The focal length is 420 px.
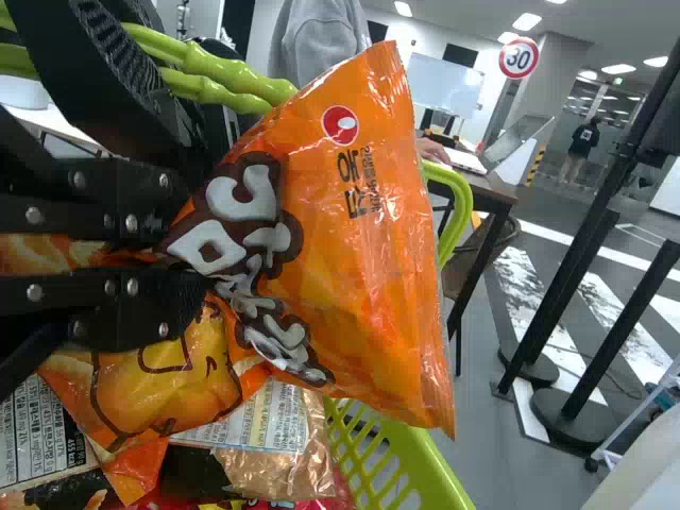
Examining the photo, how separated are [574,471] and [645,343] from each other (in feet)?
5.262

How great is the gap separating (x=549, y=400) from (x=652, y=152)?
3.694ft

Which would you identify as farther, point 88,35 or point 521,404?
point 521,404

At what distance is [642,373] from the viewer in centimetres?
235.0

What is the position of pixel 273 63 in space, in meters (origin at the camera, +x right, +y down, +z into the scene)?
(-0.199, -0.531, 1.166)

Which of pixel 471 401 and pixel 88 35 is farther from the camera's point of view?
pixel 471 401

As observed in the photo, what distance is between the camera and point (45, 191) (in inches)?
3.97

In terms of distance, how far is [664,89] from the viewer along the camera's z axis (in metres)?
1.313

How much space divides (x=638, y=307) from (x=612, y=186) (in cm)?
49.0

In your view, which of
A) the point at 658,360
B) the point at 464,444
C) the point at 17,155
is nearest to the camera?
the point at 17,155

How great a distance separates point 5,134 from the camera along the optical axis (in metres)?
0.093

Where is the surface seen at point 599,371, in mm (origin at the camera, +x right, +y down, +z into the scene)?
(1045, 488, 1701)

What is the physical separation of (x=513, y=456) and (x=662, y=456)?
1.701 meters

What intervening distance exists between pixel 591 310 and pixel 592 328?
30.9 cm

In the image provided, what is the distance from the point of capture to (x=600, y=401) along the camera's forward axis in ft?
6.609

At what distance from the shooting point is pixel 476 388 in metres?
1.897

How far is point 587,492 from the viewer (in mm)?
1488

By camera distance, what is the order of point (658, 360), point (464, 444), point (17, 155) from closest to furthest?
point (17, 155), point (464, 444), point (658, 360)

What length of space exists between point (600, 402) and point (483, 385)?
1.943 feet

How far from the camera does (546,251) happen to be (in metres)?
3.933

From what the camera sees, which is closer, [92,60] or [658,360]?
[92,60]

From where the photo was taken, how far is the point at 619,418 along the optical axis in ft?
6.202

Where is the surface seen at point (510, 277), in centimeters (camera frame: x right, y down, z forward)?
(125.2, 19.2, 315.7)
